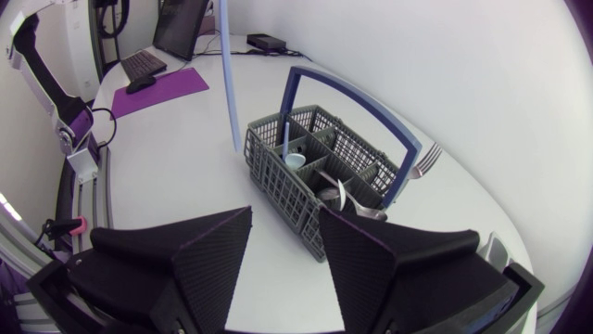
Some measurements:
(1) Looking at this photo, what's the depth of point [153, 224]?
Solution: I'd estimate 11 inches.
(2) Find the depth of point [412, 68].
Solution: 23 inches, roughly.
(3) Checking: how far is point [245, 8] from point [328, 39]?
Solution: Estimated: 36 inches.
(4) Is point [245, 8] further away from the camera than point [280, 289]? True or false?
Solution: true
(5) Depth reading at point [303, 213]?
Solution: It's roughly 10 inches from the lens.
